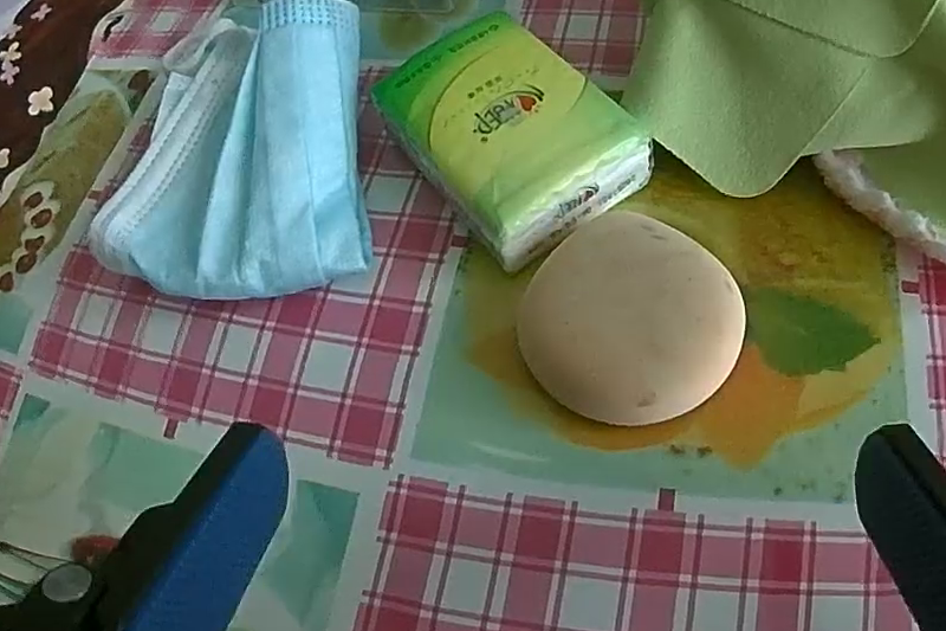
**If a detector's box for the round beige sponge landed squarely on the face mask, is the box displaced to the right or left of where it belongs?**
left

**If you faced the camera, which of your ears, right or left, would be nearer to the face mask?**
right

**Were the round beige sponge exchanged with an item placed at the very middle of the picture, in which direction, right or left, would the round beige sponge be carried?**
left

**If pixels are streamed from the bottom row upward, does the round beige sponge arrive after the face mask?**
no

